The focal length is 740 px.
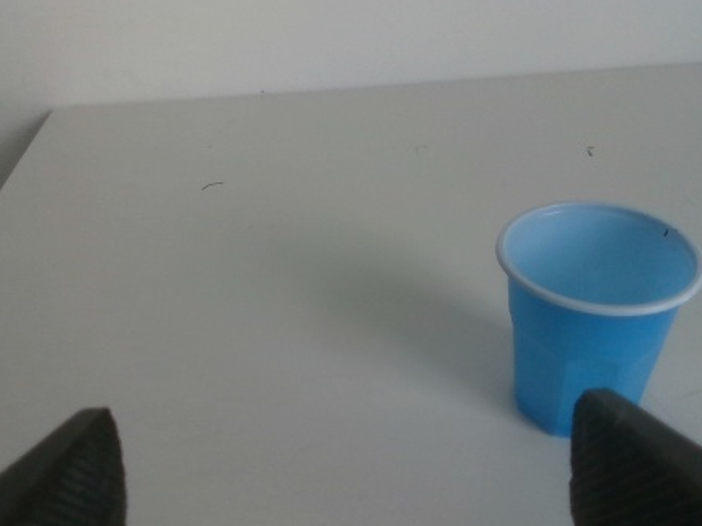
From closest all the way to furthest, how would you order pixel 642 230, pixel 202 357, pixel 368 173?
pixel 642 230, pixel 202 357, pixel 368 173

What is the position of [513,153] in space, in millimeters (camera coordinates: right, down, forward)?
(115, -77, 526)

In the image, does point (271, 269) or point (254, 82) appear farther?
point (254, 82)

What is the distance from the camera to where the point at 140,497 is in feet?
0.952

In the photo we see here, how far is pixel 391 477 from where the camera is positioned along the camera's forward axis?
294 millimetres

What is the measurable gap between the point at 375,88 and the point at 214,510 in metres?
0.441

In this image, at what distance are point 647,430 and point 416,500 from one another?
19.7cm

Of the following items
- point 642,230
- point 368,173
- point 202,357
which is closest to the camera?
point 642,230

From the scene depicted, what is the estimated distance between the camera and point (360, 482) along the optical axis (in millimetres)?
293

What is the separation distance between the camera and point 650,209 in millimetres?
456

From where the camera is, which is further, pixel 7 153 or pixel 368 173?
pixel 7 153

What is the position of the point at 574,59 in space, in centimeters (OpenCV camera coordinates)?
(18.8, -17.2, 63.0)

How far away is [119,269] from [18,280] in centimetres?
5.7

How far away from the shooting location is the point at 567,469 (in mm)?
296

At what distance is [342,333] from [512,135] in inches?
10.08

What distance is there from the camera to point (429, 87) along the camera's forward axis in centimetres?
64.0

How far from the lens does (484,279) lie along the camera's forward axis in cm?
40.3

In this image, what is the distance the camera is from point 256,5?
1.940 ft

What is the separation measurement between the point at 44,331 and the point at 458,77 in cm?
40.9

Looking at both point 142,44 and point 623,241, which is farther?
point 142,44

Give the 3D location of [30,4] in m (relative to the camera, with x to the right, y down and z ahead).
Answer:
(-0.254, -0.205, 0.579)

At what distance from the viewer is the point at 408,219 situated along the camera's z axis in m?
0.459

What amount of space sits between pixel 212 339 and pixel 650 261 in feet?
0.674
